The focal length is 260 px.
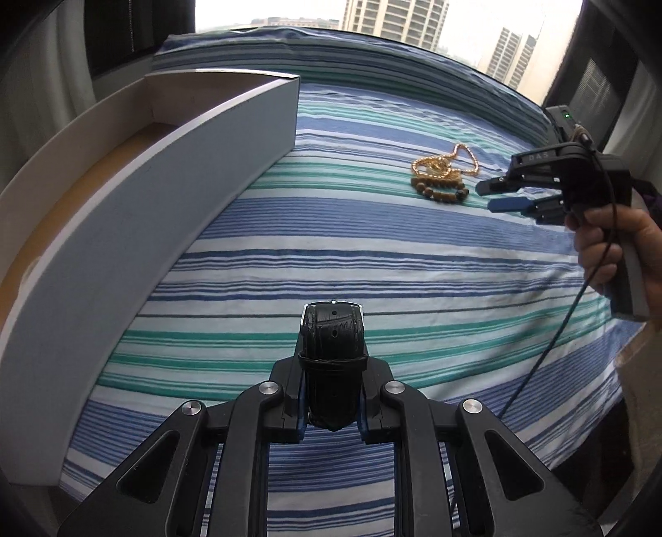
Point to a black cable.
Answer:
(554,338)

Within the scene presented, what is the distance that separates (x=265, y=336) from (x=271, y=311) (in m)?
0.020

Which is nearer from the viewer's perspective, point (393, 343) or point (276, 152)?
point (393, 343)

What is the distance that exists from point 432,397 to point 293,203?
0.212 metres

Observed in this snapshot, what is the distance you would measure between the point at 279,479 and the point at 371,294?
0.154 metres

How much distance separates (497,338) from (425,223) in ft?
0.456

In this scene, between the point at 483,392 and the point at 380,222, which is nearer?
the point at 483,392

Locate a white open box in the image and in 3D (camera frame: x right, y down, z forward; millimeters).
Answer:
(174, 174), at (-109, -70, 146)

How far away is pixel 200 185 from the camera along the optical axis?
17.9cm

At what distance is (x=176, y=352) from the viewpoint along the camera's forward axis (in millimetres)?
154

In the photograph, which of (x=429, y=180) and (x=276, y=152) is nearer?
(x=276, y=152)

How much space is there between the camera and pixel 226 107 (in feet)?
0.521

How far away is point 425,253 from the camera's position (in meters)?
0.231

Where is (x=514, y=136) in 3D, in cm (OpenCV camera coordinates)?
(56.2, -41.6, 53.6)

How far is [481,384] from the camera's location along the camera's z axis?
0.169 m

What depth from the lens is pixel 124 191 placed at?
0.111 metres

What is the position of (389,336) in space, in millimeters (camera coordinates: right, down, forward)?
(46, 47, 184)

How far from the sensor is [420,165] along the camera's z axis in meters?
0.318

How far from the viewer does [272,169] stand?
270 mm

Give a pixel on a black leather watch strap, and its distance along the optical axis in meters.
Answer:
[333,343], 0.072 meters
